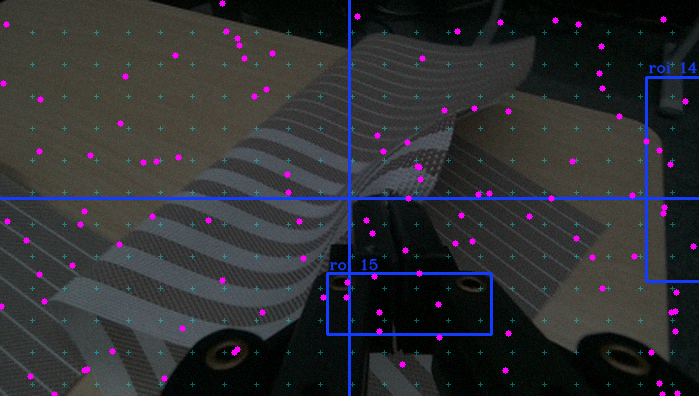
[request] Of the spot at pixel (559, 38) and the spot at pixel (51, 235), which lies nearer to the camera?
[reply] The spot at pixel (51, 235).
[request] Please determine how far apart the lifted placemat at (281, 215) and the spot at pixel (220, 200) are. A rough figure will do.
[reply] 0.04 m.
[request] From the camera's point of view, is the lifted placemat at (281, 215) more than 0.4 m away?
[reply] No.
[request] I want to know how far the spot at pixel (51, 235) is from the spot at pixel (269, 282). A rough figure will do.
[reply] 0.17 m.
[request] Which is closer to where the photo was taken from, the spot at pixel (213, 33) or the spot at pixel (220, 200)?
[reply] The spot at pixel (220, 200).
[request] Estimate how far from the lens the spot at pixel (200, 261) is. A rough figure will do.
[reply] 0.22 m.
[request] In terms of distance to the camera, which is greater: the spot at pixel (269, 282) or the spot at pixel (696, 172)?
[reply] The spot at pixel (696, 172).
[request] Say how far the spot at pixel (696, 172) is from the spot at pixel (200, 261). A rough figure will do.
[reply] 1.55 m.
